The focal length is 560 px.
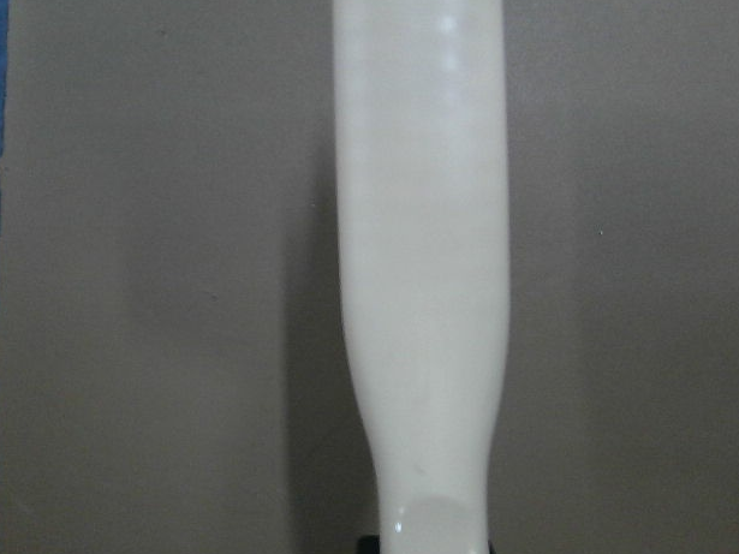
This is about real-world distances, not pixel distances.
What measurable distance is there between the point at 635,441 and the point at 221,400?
191 mm

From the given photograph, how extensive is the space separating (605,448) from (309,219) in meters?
0.17

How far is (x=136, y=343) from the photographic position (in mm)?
265

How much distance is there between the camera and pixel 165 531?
0.26m

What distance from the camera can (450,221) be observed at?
0.11 metres

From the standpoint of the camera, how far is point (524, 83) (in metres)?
0.26

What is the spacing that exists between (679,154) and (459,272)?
0.645 ft

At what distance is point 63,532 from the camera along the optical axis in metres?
0.27

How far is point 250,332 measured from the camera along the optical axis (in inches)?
10.32

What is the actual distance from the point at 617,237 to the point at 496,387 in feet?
0.55

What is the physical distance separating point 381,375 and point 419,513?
28 millimetres

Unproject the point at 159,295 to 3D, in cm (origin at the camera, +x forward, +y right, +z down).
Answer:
(26.5, -10.0, 0.9)

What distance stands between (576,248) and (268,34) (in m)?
0.18

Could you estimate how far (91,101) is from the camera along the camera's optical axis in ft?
0.88

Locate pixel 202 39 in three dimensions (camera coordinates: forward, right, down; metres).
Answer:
(0.265, -0.080, -0.114)

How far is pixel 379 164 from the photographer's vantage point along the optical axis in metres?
0.11

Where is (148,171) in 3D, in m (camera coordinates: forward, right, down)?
(0.265, -0.105, -0.050)

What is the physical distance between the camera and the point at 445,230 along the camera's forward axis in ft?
0.36
